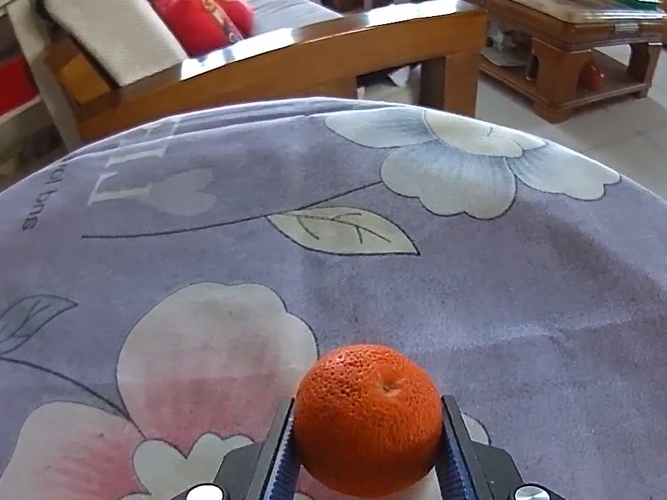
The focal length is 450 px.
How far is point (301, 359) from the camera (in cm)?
13.5
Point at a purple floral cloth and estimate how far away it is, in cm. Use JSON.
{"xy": [117, 324], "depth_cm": 14.8}
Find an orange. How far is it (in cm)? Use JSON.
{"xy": [365, 403], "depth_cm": 9.6}
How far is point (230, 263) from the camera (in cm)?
16.0
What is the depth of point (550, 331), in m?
0.13
